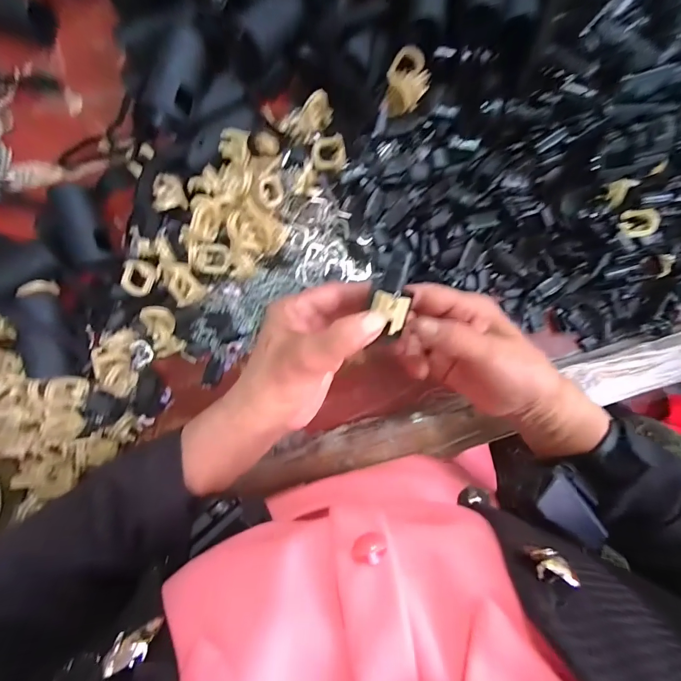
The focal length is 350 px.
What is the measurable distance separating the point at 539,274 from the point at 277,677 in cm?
31.8

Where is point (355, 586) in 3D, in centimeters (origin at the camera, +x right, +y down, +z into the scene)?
(0.6, 9.3, 13.2)

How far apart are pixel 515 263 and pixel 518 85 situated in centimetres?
13.4

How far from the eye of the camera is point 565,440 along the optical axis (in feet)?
0.76

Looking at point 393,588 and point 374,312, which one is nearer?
point 393,588

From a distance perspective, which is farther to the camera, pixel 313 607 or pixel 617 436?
pixel 617 436

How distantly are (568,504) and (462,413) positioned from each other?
9.7 centimetres

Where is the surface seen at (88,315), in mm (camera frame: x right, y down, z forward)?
(-202, -20, 281)

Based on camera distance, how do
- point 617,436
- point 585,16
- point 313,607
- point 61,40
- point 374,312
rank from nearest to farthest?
point 313,607 → point 374,312 → point 617,436 → point 585,16 → point 61,40

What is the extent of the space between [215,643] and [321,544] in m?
0.05

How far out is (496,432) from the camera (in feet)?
0.98

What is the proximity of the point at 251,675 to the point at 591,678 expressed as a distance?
0.342 ft

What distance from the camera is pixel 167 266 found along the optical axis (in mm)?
278

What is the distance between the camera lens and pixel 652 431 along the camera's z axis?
44.0 cm

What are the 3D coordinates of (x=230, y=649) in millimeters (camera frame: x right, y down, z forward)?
(-36, 101, 115)

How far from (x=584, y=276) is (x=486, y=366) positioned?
6.68 inches

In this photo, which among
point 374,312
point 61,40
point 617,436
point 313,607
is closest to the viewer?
point 313,607

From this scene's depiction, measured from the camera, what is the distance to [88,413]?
282 mm

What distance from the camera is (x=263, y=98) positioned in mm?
279

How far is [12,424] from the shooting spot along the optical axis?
0.903ft

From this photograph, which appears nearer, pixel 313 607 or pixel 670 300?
pixel 313 607

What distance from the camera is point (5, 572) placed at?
0.589 ft

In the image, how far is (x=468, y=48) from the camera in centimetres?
27.2
